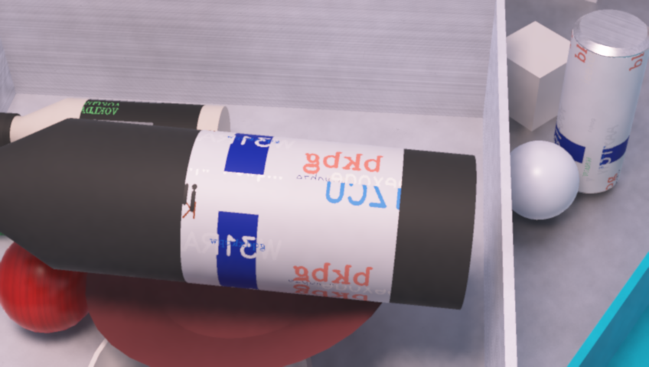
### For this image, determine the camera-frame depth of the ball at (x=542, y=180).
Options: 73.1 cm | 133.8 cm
73.1 cm

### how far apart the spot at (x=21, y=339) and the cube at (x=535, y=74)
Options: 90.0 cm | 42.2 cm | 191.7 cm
42.2 cm

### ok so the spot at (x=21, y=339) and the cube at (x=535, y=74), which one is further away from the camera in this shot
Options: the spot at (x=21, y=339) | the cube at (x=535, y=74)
the cube at (x=535, y=74)

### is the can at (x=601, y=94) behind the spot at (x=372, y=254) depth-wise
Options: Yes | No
Yes

